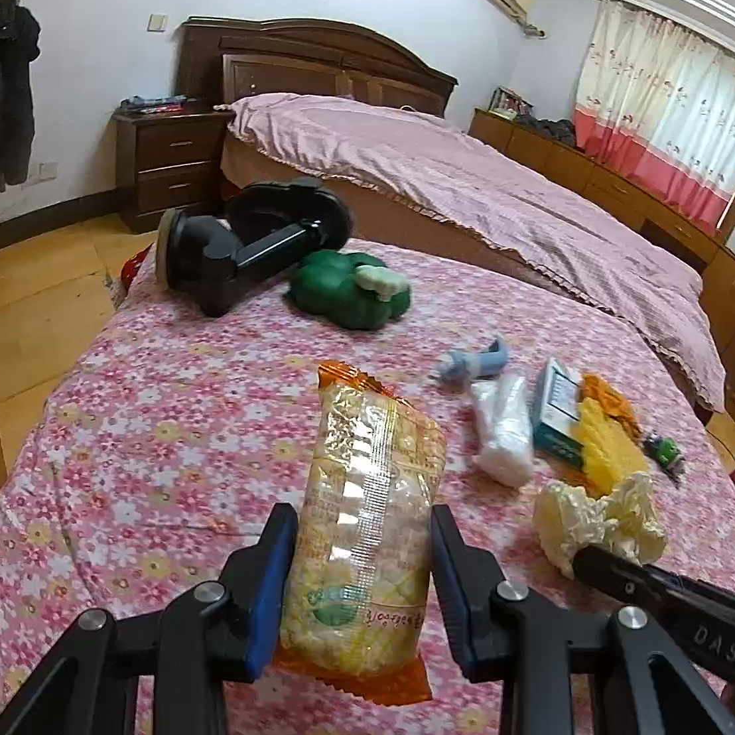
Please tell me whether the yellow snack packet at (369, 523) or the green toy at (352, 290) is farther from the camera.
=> It's the green toy.
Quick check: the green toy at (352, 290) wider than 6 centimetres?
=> Yes
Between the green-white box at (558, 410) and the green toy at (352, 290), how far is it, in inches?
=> Close to 6.4 inches.
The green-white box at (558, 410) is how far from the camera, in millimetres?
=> It's roughly 249 millimetres from the lens.
